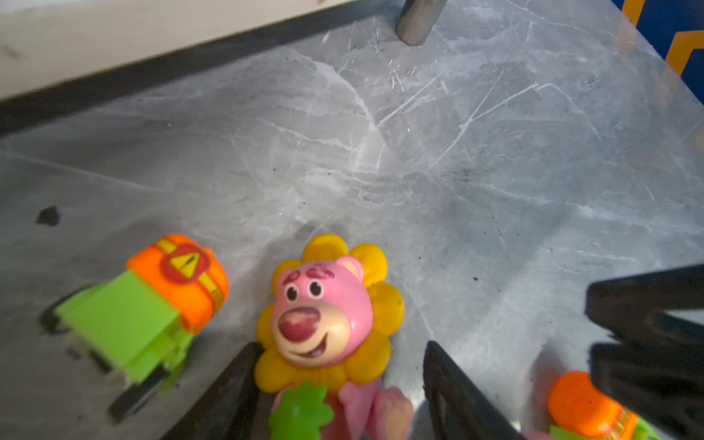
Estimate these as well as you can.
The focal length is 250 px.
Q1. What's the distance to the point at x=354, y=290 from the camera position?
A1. The point at x=354, y=290 sits about 8.5 centimetres away.

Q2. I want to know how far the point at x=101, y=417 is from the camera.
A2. Estimated at 8.4 centimetres.

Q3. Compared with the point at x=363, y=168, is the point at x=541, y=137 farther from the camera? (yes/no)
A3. yes

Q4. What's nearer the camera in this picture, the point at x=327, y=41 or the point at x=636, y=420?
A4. The point at x=636, y=420, by the look of it.

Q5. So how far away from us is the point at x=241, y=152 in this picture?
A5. I'd say 12.2 centimetres.

